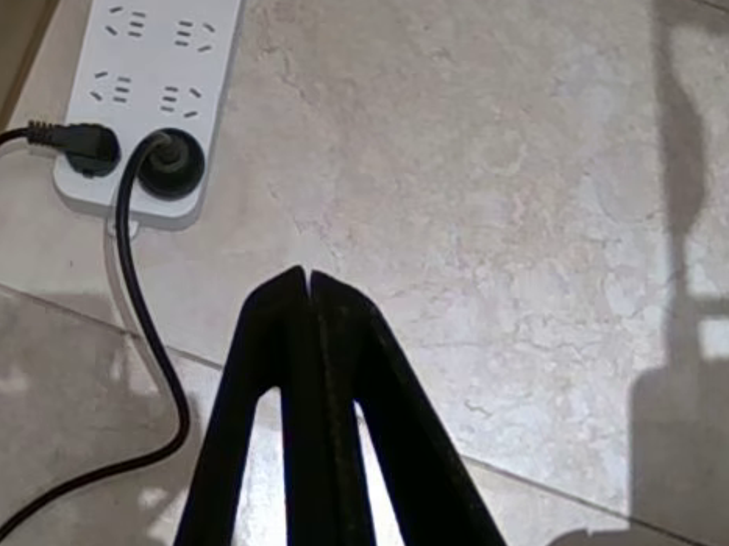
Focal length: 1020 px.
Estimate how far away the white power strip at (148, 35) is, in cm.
61.1
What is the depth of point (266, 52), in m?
0.636
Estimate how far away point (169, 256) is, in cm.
62.0
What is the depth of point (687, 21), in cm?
64.1
